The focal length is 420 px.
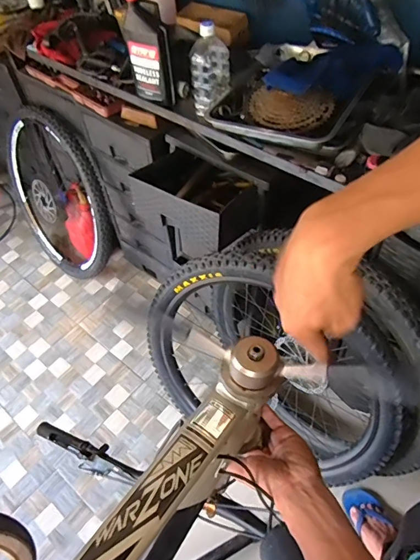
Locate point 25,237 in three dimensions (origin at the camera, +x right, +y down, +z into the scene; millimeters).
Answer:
(-894, -203, 2051)

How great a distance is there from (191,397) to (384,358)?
0.65m

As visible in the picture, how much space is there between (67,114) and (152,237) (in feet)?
1.71

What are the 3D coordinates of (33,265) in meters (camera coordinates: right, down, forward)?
(-0.806, -0.064, 1.940)

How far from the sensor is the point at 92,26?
1280mm

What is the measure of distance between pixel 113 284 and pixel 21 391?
0.56 m

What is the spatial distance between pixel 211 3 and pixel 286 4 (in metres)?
0.27

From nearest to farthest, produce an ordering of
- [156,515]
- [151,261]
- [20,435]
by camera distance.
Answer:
1. [156,515]
2. [20,435]
3. [151,261]

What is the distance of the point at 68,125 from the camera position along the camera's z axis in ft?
4.93

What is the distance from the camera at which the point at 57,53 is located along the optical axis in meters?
1.28

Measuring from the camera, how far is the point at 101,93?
1.28 metres

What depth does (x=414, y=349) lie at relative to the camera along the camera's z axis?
2.849 feet

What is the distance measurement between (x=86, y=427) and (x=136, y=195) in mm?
827

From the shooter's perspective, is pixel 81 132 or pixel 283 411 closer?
pixel 283 411

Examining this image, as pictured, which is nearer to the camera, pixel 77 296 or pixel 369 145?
pixel 369 145

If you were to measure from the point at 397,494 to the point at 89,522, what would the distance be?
92.6 centimetres

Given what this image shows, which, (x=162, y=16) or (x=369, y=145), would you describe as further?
(x=162, y=16)

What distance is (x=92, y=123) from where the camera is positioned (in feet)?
4.43

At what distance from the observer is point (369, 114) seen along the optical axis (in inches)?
34.19

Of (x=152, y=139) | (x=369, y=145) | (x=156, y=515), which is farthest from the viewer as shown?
(x=152, y=139)

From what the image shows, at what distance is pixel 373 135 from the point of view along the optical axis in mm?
823

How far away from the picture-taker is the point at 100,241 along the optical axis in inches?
62.74

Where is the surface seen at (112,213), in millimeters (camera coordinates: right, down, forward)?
(-385, -262, 1675)
